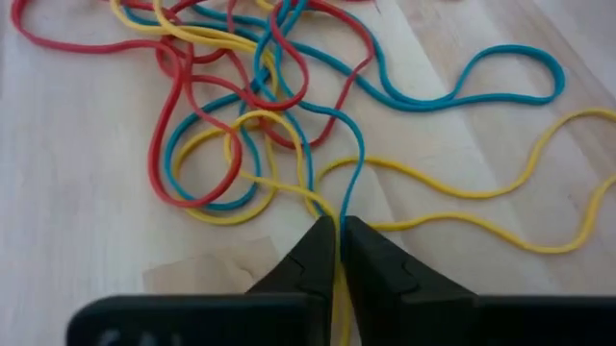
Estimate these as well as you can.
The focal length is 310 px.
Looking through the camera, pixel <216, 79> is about 134 mm away.
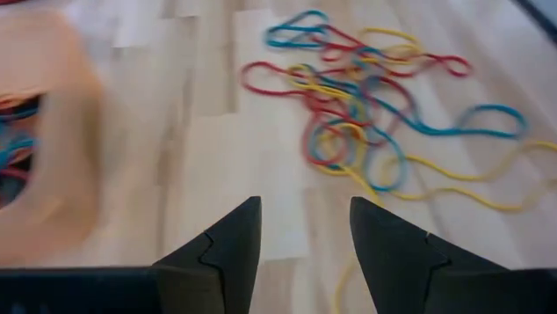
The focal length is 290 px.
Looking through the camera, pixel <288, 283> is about 172 mm away.
